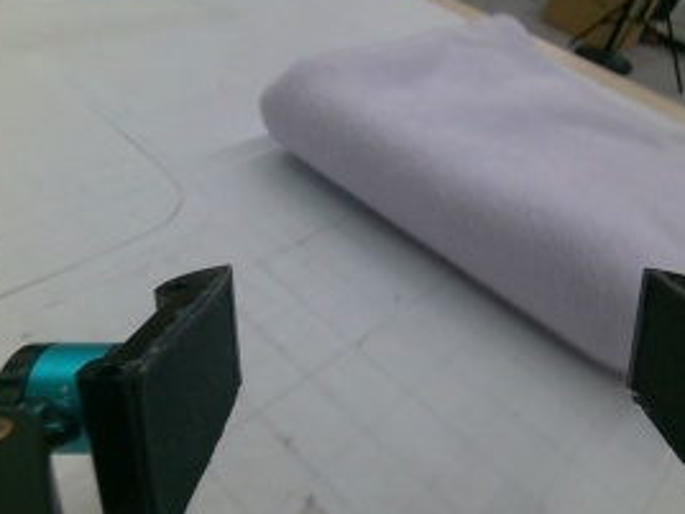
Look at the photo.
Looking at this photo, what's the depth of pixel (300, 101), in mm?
227 mm
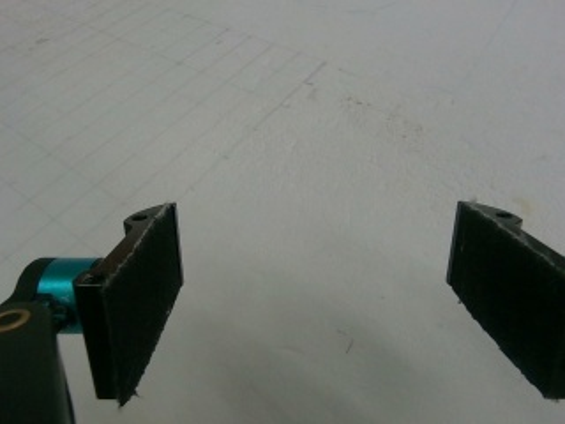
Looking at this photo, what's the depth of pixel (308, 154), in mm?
186 mm
